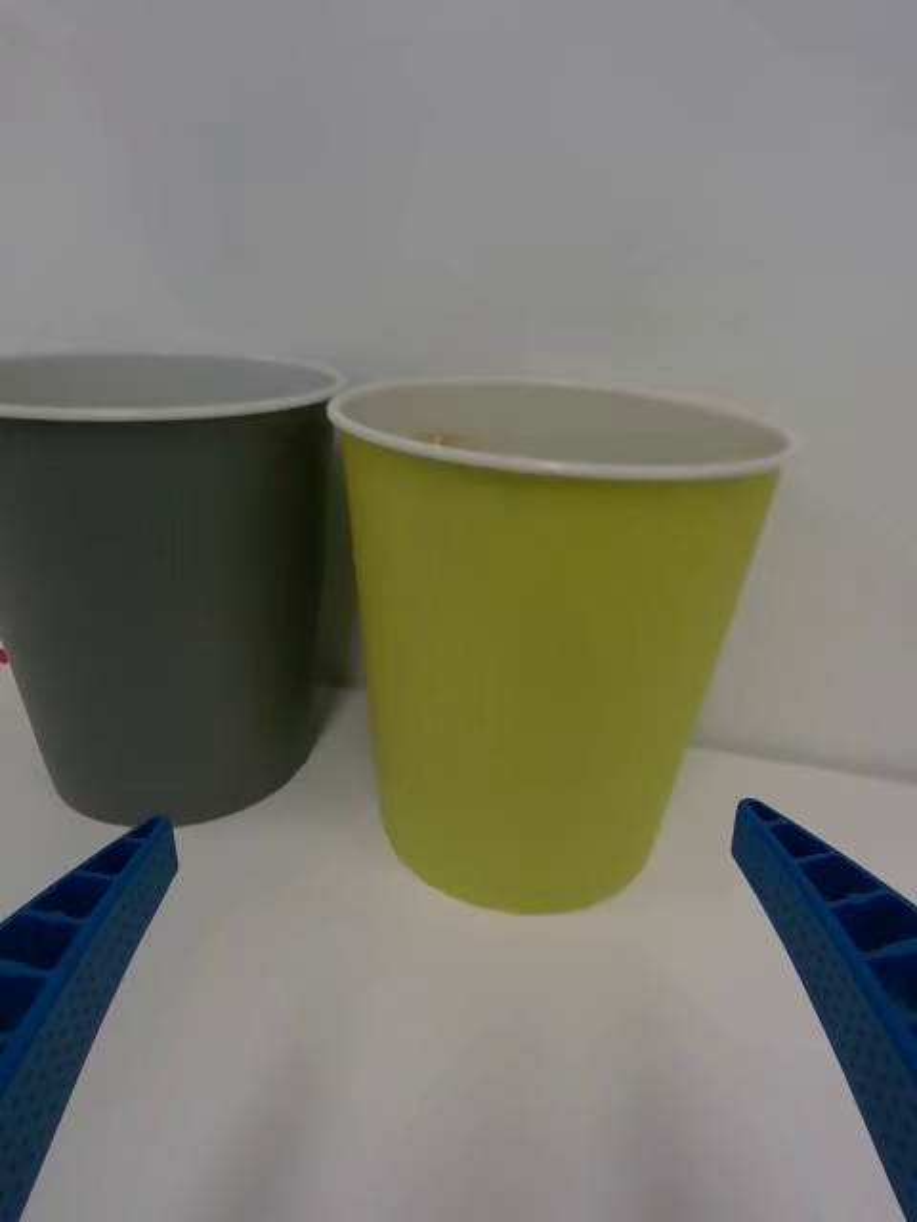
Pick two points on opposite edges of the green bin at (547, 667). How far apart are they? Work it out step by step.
Real size ≈ 27.0 cm
Edges: (535, 914), (561, 384)
Apparent size = sqrt((561 - 535)^2 + (914 - 384)^2) = 531 px
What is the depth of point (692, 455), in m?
0.36
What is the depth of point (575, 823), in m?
0.34
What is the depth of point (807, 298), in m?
0.39
